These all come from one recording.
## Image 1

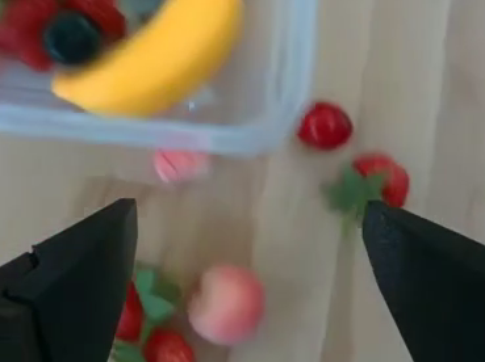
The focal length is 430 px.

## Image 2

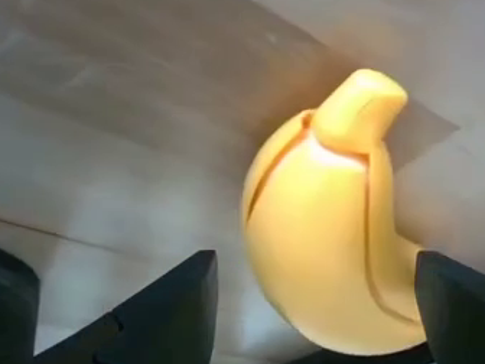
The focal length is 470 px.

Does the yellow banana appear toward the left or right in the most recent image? right
